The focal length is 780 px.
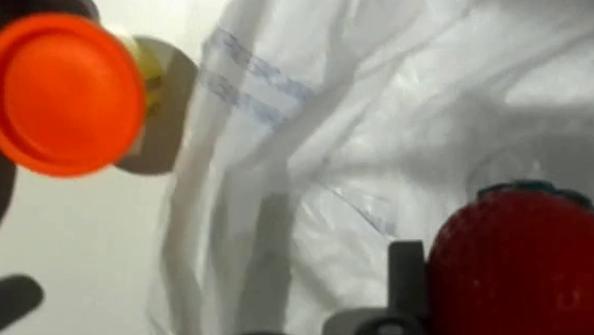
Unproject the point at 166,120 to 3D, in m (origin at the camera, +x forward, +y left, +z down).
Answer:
(0.313, 0.050, -0.018)

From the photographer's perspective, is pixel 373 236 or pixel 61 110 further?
pixel 373 236

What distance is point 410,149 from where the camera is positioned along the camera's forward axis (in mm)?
297

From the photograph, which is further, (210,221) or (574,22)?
(574,22)

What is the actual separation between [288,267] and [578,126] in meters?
0.13

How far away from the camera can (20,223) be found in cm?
33.0

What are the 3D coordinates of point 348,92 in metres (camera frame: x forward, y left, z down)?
(0.293, -0.019, -0.028)

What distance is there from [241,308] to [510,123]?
0.411ft

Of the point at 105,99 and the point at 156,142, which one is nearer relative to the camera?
the point at 105,99

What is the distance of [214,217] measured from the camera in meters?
0.26

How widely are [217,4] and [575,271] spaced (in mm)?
198

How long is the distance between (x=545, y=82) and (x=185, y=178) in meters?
0.14

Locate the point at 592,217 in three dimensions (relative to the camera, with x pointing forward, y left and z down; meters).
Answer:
(0.150, -0.059, 0.010)

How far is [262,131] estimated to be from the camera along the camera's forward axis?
10.29 inches

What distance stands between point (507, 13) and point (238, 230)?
12.7 cm

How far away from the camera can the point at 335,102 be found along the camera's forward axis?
11.51 inches

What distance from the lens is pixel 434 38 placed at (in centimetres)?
28.9

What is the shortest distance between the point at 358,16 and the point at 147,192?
112mm

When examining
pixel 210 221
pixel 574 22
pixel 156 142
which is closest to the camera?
pixel 210 221

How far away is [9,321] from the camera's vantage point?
1.119 ft

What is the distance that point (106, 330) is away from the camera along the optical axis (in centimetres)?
33.7

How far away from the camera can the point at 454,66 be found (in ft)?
0.95

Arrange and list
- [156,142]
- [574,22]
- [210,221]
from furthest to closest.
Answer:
[156,142]
[574,22]
[210,221]
